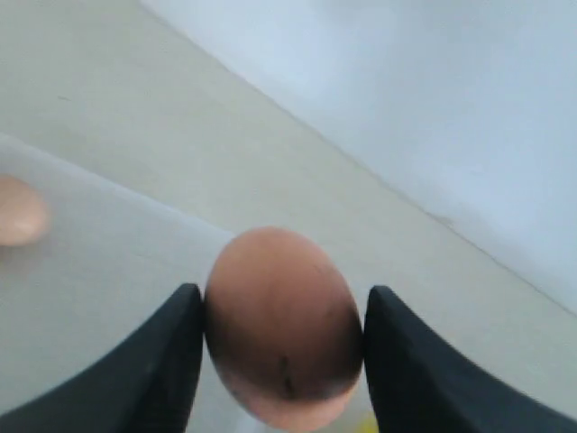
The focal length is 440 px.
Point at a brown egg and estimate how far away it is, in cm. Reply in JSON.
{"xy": [285, 333], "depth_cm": 10.7}
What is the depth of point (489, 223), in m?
0.418
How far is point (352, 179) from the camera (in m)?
0.447
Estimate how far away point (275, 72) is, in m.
0.462
